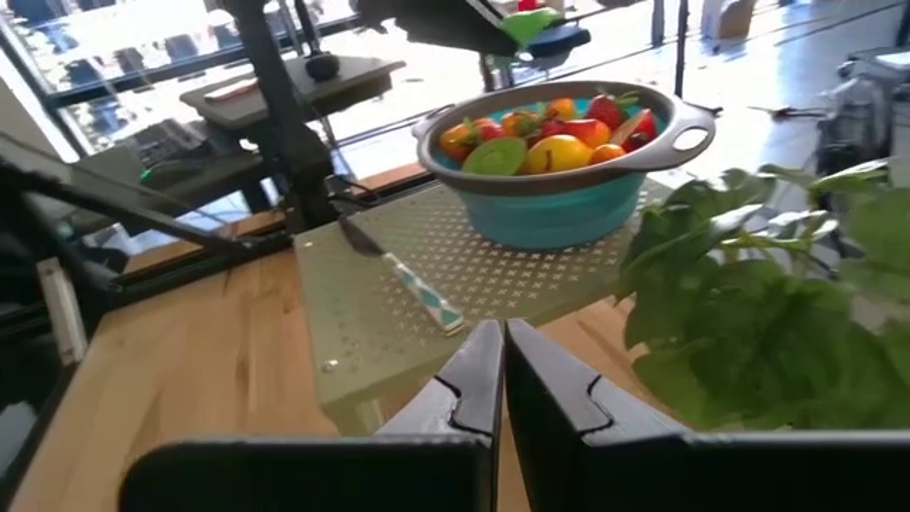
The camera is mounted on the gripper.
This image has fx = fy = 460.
If the plant were packed so it is in the same image column as the fruit @ (x=498, y=157), would that mean pushing it left?
Yes
If columns are counted from the image's left edge, is the fruit @ (x=498, y=157)'s column number minus the plant's negative or positive?
Negative
With fake shallow focus locked on the nearest part of the scene, which of the plant or the fruit @ (x=498, y=157) would look softer?
The fruit
